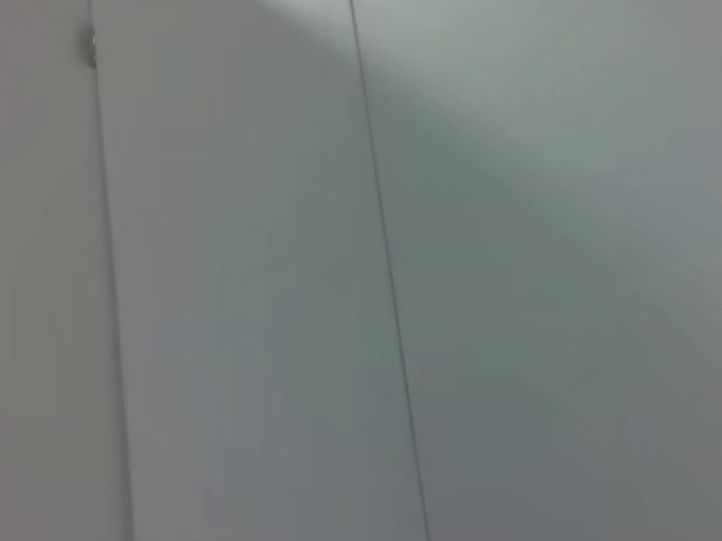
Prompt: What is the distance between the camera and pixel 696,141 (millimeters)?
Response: 668

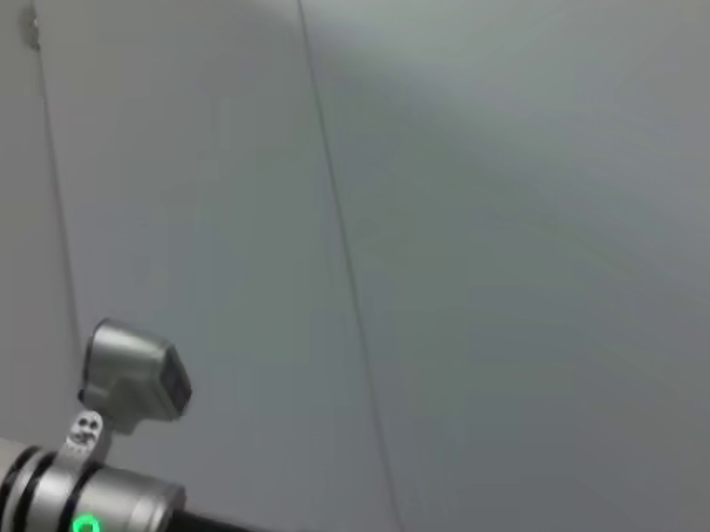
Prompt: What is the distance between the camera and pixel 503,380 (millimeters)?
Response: 713

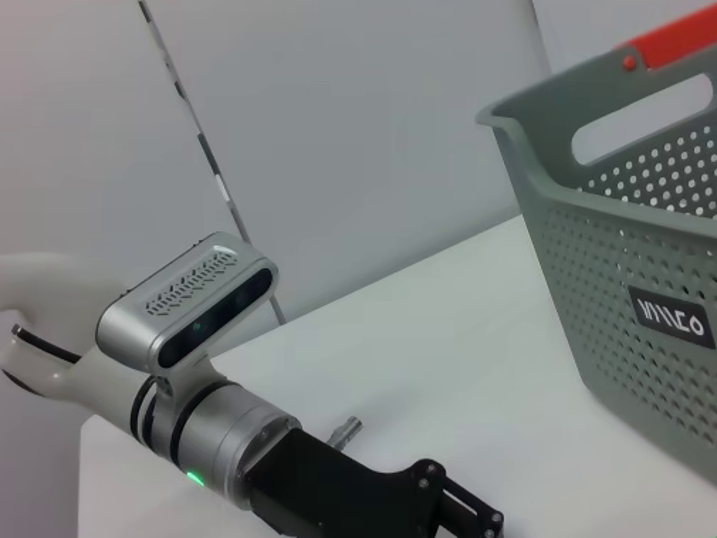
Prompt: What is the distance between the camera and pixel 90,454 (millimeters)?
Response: 781

